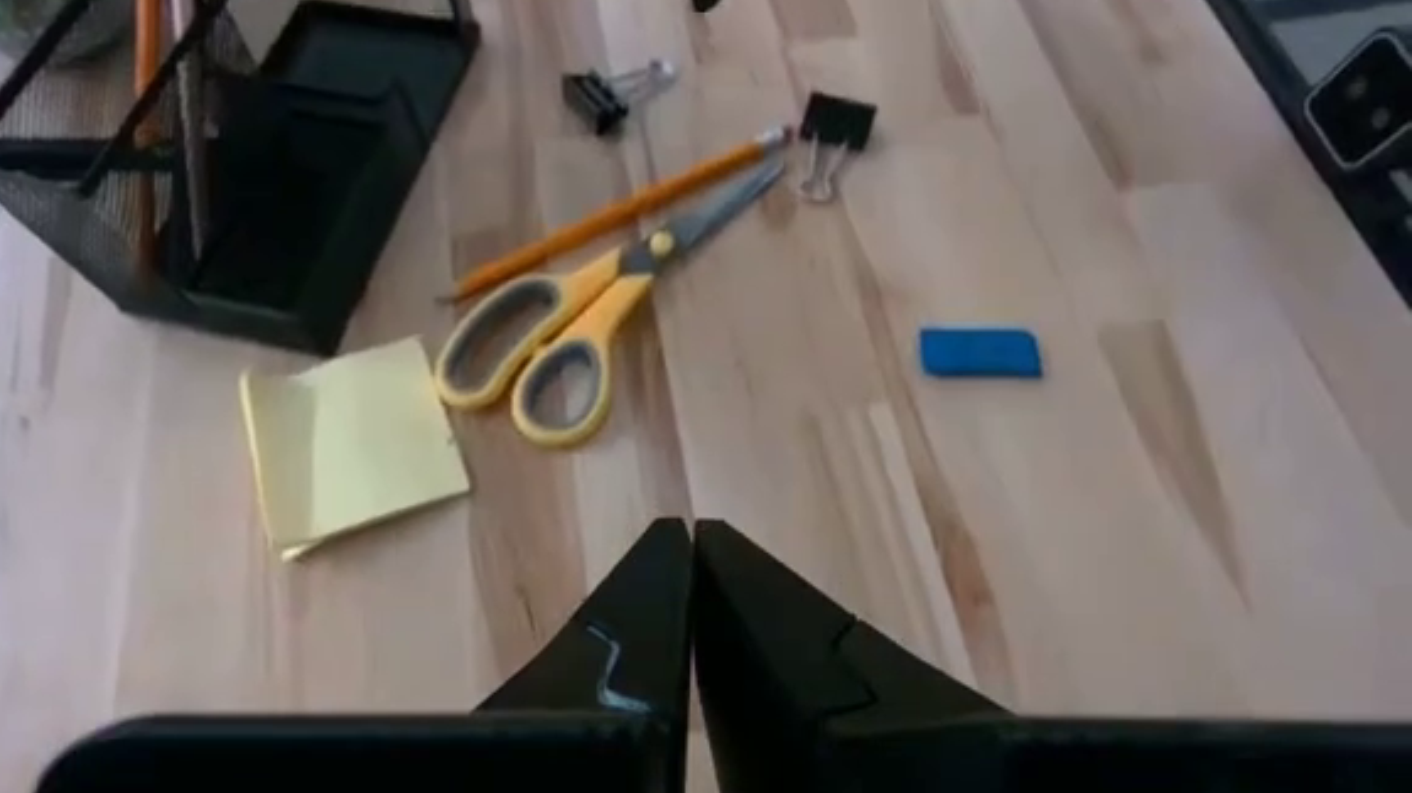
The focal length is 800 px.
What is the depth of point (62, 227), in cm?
29.2
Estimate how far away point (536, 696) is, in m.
0.061
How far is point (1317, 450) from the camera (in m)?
0.312
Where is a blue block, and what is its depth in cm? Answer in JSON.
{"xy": [978, 354], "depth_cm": 33.0}
